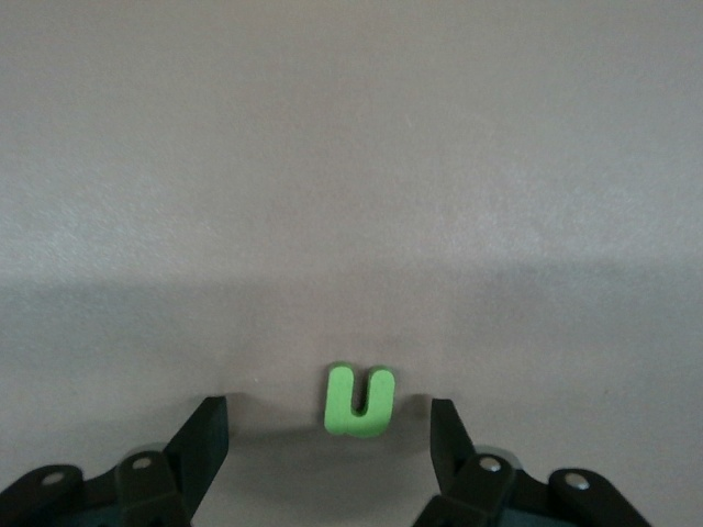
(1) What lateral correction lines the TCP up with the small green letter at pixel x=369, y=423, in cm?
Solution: 1.5 centimetres right.
